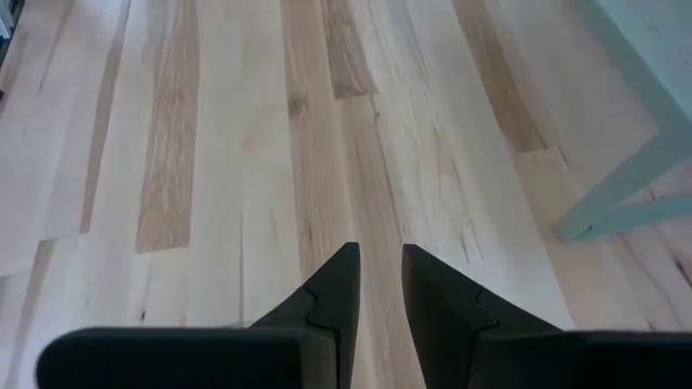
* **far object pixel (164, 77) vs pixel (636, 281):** pixel (164, 77)
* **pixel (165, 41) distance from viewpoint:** 38 centimetres
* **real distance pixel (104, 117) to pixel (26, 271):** 15 centimetres
